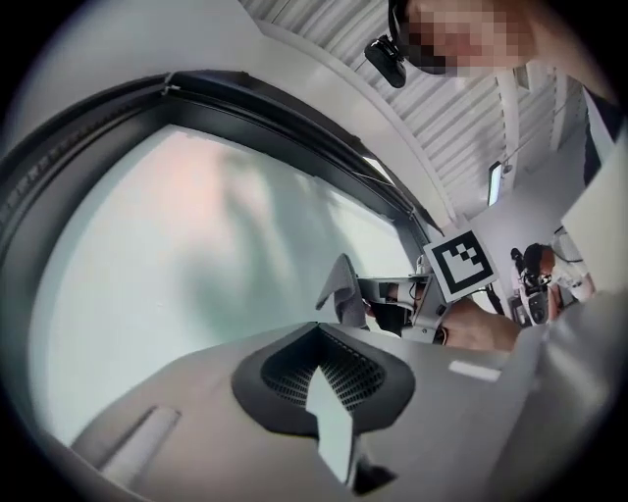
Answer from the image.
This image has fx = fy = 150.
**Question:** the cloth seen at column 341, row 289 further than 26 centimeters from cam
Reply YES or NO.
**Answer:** NO.

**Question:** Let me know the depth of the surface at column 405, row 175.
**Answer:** Roughly 147.2 centimeters.

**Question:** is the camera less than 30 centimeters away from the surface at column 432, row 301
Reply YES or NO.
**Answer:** YES.

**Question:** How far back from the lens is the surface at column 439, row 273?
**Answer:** Roughly 12.9 centimeters.

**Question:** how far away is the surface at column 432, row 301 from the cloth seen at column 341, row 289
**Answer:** Roughly 10.8 centimeters.

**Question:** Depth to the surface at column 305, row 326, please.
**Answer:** Roughly 9.4 centimeters.

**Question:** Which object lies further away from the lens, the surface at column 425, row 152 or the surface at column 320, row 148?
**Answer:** The surface at column 425, row 152.

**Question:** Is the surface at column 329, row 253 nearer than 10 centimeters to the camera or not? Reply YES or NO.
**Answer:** NO.

